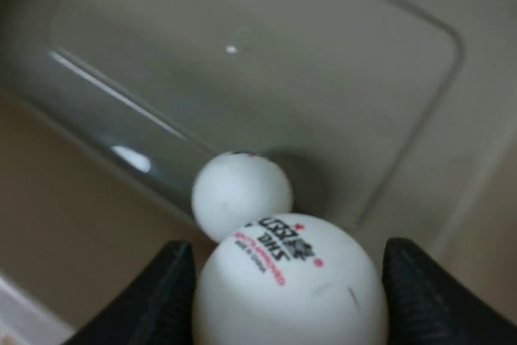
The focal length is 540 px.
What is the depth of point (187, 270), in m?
0.105
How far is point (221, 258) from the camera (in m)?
0.101
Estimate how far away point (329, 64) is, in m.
0.235
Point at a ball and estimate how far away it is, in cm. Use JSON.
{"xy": [288, 290], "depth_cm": 9.1}
